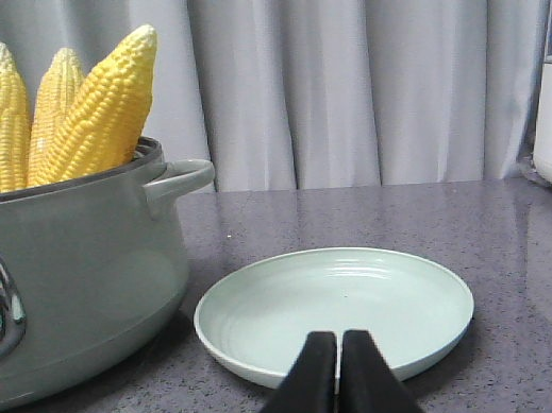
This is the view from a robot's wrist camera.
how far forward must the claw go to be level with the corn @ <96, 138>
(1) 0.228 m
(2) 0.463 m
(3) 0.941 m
1

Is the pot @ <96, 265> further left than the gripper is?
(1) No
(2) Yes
2

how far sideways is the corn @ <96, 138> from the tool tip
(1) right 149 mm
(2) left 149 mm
2

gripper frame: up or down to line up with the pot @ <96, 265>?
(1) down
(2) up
1

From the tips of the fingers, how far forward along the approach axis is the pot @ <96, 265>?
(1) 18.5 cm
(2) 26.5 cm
1

